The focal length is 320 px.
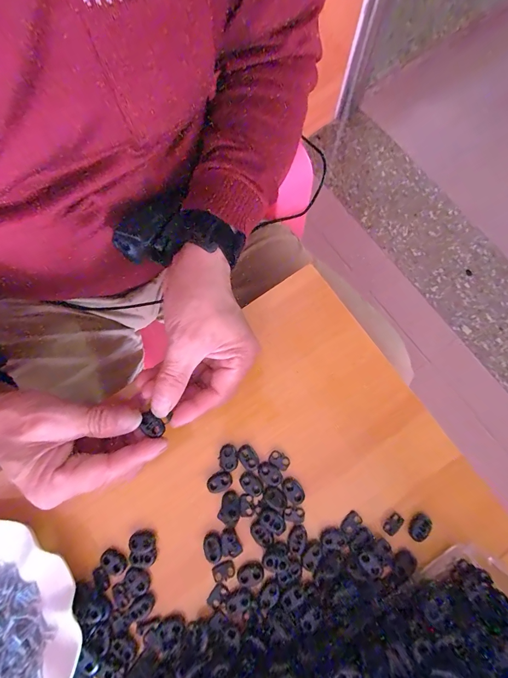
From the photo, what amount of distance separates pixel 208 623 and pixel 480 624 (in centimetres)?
20.1

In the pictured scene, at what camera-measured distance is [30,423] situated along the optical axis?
214 millimetres

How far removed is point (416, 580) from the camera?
0.816 feet

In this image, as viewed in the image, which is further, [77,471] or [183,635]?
[183,635]

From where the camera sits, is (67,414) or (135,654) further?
(135,654)

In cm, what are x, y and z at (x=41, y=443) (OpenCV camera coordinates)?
(-14.6, 7.2, 21.8)

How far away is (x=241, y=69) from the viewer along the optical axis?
0.250 m

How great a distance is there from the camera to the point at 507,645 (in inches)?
8.55

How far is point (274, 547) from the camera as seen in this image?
264 mm

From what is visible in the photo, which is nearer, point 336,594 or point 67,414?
point 67,414

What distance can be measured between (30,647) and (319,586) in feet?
0.746

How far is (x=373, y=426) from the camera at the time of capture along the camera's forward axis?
298 millimetres

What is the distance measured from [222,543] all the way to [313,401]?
0.493 ft

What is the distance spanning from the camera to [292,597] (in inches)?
9.98

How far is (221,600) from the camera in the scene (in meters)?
0.259

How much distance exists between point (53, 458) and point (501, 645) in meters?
0.332

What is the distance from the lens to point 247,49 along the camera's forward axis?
0.797 ft

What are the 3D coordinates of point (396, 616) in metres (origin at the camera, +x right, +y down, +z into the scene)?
(0.106, 0.207, 0.237)

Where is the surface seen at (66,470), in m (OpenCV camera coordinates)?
(-0.125, 0.088, 0.212)

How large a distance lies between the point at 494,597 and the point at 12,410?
0.370m

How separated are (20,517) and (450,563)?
0.347 meters
